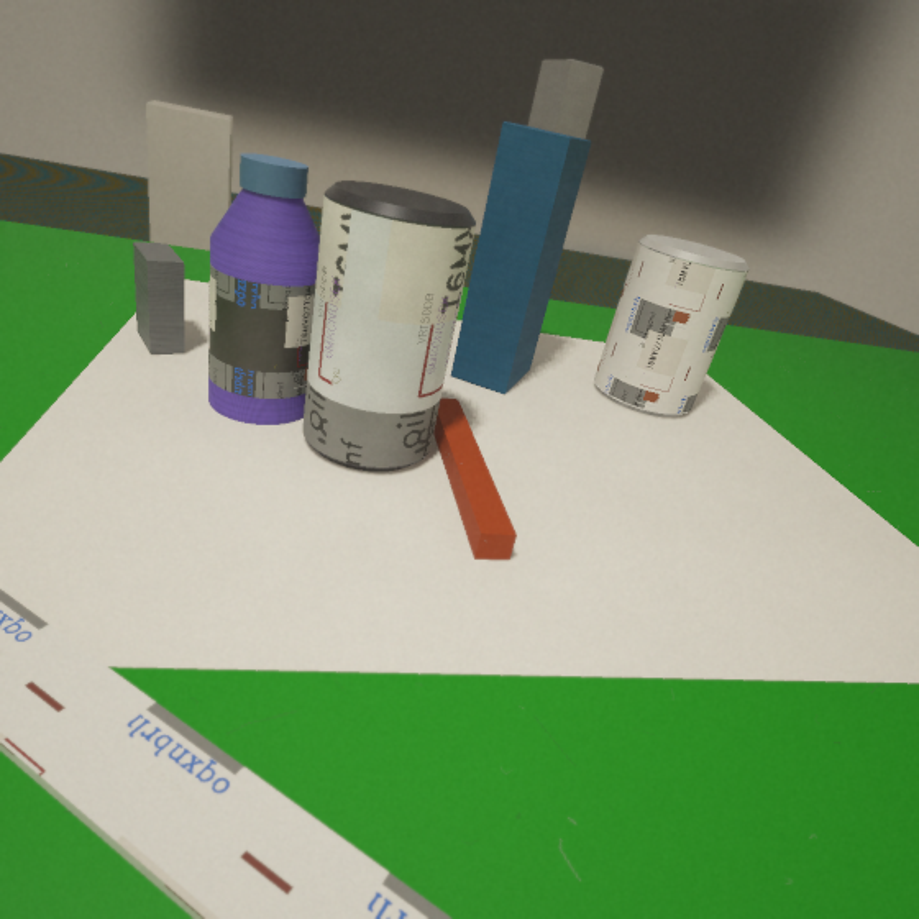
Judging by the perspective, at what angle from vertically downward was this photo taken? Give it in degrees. 62
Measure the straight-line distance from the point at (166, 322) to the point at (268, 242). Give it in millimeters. 118
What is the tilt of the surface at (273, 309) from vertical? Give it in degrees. 0
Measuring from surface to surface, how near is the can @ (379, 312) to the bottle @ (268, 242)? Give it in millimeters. 6
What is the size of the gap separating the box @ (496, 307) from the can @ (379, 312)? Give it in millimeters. 89
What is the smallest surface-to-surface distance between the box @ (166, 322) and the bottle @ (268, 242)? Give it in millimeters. 46
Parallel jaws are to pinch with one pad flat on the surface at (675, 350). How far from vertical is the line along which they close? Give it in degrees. 90
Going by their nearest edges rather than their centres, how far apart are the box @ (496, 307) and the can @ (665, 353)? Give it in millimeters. 48
